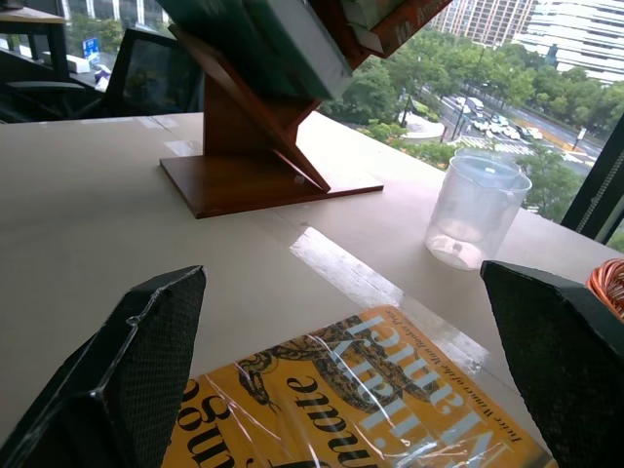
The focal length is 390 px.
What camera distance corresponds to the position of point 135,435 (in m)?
0.06

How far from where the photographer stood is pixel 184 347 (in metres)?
0.09

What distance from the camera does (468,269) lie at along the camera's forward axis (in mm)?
418

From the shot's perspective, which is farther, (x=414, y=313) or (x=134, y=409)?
(x=414, y=313)

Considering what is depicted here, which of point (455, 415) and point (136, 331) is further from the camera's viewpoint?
point (455, 415)

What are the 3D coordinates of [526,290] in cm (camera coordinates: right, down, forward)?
(4.7, 1.2, 8.2)

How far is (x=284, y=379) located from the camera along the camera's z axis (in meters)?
0.24

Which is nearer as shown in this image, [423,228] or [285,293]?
[285,293]

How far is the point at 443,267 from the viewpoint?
16.42 inches

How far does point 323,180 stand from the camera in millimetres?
509

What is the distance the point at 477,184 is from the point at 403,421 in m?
0.25

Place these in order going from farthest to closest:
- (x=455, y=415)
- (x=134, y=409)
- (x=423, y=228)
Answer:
(x=423, y=228) → (x=455, y=415) → (x=134, y=409)

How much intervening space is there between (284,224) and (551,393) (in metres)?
0.37

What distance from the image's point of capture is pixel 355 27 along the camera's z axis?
1.215 ft

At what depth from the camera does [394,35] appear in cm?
34.0

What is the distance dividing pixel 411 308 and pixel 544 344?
27.0 cm

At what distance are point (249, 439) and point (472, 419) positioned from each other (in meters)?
0.14

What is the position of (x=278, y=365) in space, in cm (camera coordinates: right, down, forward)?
(-1.9, 8.5, 24.9)

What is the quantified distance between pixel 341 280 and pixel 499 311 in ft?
0.89

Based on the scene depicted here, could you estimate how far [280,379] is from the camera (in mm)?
239

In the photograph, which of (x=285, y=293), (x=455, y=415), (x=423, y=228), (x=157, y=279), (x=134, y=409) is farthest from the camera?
(x=423, y=228)

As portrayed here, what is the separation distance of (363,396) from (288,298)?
10.8 centimetres

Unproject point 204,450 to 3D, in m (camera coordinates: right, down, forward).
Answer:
(-0.052, 0.109, 0.192)
